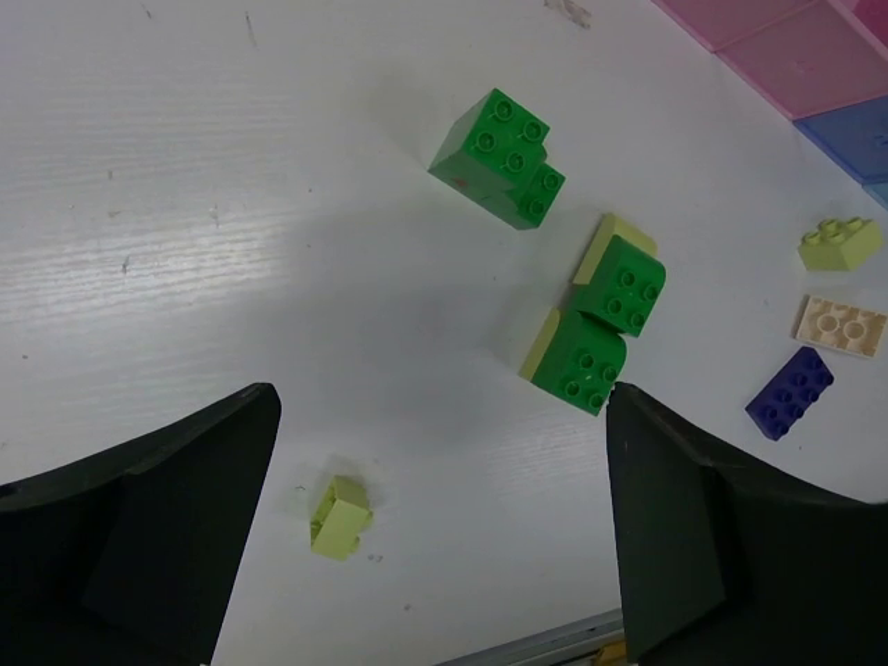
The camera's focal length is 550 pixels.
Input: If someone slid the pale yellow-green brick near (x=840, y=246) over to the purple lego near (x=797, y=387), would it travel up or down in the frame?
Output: down
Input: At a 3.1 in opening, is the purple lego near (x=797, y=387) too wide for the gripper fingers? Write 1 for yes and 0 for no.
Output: 0
